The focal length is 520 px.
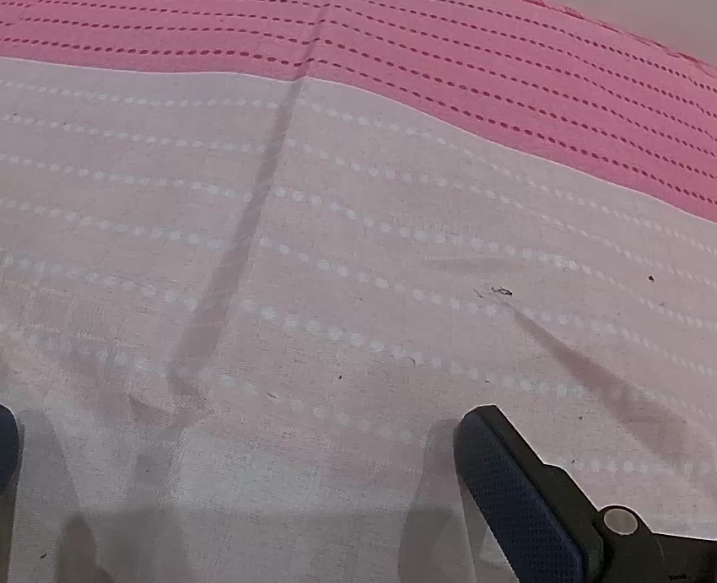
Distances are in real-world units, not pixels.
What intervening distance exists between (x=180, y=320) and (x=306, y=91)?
3.94 inches

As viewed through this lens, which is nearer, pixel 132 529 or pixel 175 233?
pixel 132 529

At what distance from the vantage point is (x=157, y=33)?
192mm

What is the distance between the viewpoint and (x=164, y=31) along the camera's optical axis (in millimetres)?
194

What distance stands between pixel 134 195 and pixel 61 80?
2.99 inches

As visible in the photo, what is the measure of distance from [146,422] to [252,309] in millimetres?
39

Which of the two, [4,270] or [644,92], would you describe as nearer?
[4,270]

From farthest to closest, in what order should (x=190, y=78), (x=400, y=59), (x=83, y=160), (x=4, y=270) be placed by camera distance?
(x=400, y=59)
(x=190, y=78)
(x=83, y=160)
(x=4, y=270)

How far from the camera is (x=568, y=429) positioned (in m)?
0.131

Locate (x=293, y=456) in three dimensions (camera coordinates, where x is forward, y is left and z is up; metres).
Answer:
(0.112, 0.013, -0.037)

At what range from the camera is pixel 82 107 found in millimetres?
160

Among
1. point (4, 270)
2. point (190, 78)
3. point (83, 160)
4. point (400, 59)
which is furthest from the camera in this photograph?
point (400, 59)

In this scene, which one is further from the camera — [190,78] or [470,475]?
[190,78]

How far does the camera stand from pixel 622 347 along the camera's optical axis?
14.9cm

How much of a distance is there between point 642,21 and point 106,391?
369mm

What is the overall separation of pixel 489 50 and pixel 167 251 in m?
0.183

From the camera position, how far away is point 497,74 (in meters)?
0.216

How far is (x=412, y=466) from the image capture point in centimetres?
11.7

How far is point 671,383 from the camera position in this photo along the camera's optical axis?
14.6cm

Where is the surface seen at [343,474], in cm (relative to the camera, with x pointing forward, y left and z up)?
(11.2, 0.2, -4.1)

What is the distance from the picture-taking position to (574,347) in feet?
0.476

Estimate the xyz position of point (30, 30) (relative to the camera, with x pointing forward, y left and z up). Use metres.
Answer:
(0.184, 0.147, 0.123)

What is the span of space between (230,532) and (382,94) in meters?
0.159
